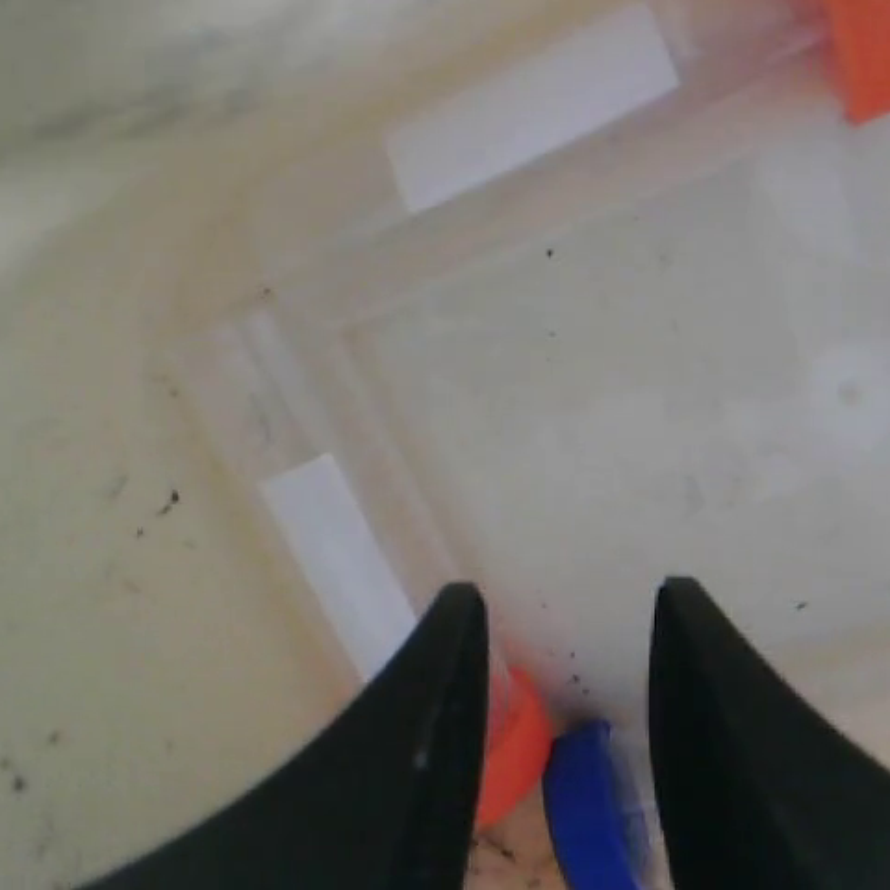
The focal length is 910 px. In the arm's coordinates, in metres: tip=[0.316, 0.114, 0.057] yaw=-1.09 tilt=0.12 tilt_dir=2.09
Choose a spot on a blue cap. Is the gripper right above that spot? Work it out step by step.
Blue cap: pixel (584, 826)
Where the gripper would land: (599, 476)
Gap right in the image ~ 0.001 m
Gap up in the image ~ -0.059 m
Image right, in the arm's axes = (cos(yaw), sin(yaw)) = (cos(-1.09), sin(-1.09)) = (0.462, -0.887)
Image up, in the arm's axes = (-sin(yaw), cos(yaw)) = (0.887, 0.462)
Move = gap right * image right + gap up * image up = 0.001 * (0.462, -0.887) + (-0.059) * (0.887, 0.462) = (-0.052, -0.028) m
Target = tip + move = (0.316, 0.114) + (-0.052, -0.028) = (0.264, 0.086) m
Distance to move = sqrt((-0.052)**2 + (-0.028)**2) = 0.059 m
Lined up (within 0.02 m)? 0.059 >= 0.02, so no
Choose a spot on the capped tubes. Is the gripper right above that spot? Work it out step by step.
Capped tubes: pixel (334, 538)
Where the gripper would land: (599, 476)
Gap right in the image ~ -0.047 m
Gap up in the image ~ -0.009 m
Image right, in the arm's axes = (cos(yaw), sin(yaw)) = (cos(-1.09), sin(-1.09)) = (0.462, -0.887)
Image up, in the arm's axes = (-sin(yaw), cos(yaw)) = (0.887, 0.462)
Move = gap right * image right + gap up * image up = -0.047 * (0.462, -0.887) + (-0.009) * (0.887, 0.462) = (-0.030, 0.038) m
Target = tip + move = (0.316, 0.114) + (-0.030, 0.038) = (0.286, 0.152) m
Distance to move = sqrt((-0.030)**2 + 0.038**2) = 0.048 m
Lined up (within 0.02 m)? 0.048 >= 0.02, so no
